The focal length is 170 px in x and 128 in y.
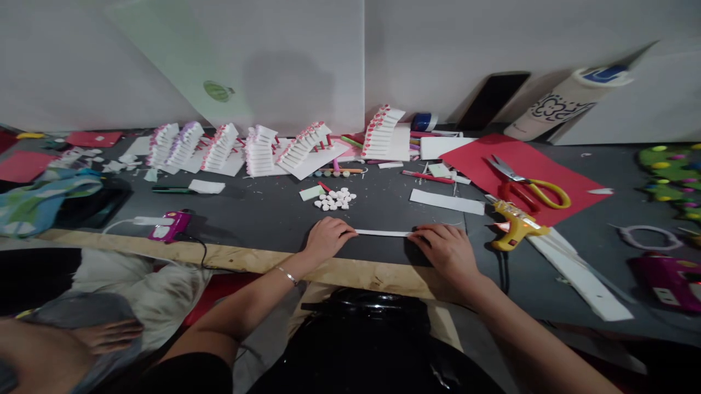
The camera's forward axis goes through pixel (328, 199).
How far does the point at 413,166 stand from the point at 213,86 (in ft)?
1.928

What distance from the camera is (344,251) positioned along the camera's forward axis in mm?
379

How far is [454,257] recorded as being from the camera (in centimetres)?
29.3

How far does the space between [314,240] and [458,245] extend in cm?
26.6

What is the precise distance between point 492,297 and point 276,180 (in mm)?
544

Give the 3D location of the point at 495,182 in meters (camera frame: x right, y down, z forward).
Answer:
(0.400, -0.055, 0.412)

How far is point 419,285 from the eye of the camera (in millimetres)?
335

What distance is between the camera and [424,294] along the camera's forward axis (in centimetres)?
33.4

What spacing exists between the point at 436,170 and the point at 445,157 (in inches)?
2.41

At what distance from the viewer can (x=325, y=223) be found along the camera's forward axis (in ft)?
1.233

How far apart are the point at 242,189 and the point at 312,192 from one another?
21.3 cm

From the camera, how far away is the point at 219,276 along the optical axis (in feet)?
2.657

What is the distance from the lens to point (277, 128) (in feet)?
1.745

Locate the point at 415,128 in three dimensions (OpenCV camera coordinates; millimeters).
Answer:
(251, -276, 498)

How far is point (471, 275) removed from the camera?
0.279 meters

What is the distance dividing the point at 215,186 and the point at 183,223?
15.4 centimetres

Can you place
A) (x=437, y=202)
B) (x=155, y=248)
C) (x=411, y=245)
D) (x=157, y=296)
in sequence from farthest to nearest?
(x=157, y=296), (x=155, y=248), (x=437, y=202), (x=411, y=245)

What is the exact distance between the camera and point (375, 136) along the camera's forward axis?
1.518 ft

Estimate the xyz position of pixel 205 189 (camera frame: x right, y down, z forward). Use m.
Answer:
(-0.343, -0.040, 0.476)

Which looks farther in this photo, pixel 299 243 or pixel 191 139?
pixel 191 139

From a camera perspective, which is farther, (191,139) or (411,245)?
(191,139)

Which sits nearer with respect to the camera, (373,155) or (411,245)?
(411,245)

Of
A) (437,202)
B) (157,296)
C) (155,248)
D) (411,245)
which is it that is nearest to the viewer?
(411,245)
